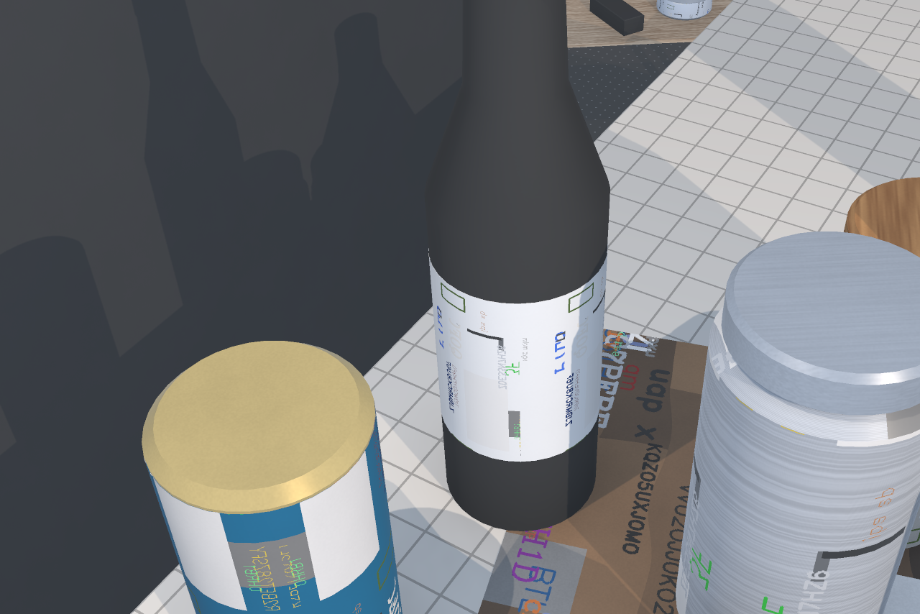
What's the camera depth reading for point (221, 461)? Reply in plain English. Answer: It's roughly 31.1 cm from the lens.
Would you say point (323, 571) is behind point (614, 489), depth-wise, from the camera's view? Yes or no? Answer: no
Check whether the distance from the camera to point (521, 431) is below 30 cm. Yes or no? Answer: no
camera to point (738, 498) distance pls
Reply in plain English. Answer: About 33.3 cm.
please estimate depth for point (899, 259)
Reply in plain English. Answer: Depth: 32.3 cm.
